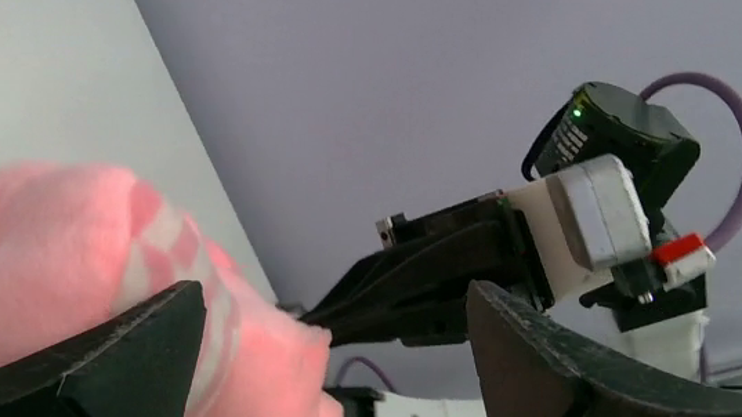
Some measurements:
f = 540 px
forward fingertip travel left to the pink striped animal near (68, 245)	13 mm.
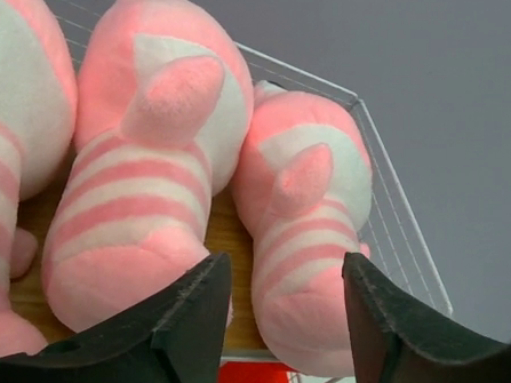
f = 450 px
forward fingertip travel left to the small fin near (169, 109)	53 mm.
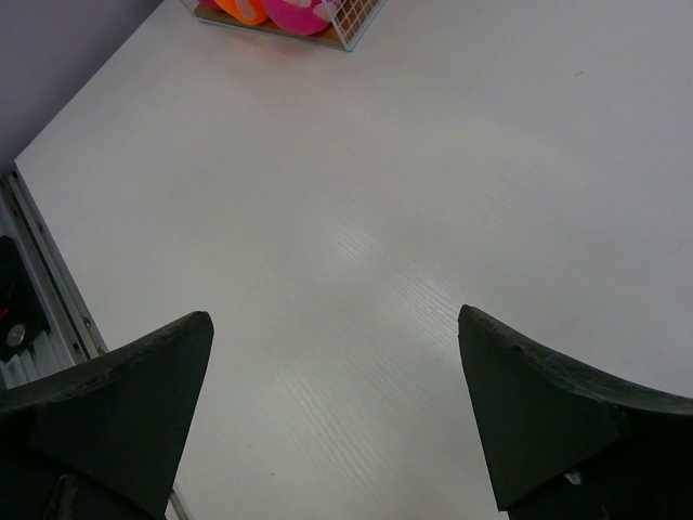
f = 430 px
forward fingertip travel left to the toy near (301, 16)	414 mm.
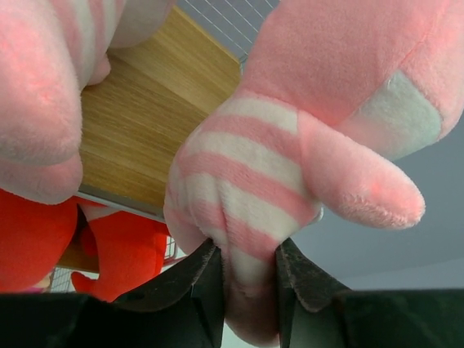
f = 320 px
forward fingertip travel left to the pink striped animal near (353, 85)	15 mm.
